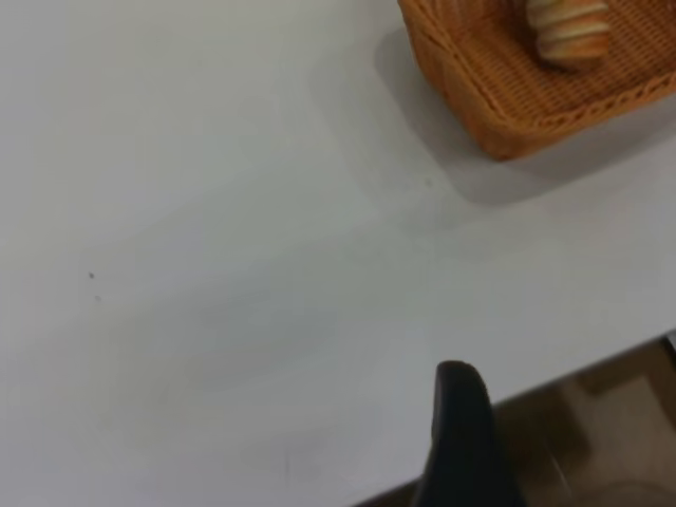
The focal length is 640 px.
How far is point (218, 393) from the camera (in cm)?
44.9
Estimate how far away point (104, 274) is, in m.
0.489
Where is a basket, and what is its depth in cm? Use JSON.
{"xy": [496, 105], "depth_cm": 44.3}
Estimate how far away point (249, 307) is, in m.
0.476
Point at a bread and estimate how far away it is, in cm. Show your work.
Location: (571, 30)
Edges: (536, 35), (607, 35)
Size in the image = 607 - 536 = 71 px
Physical size: about 5.5 cm
Distance from the camera = focal length * physical size / size in the image = 640 * 5.5 / 71 = 49.6 cm
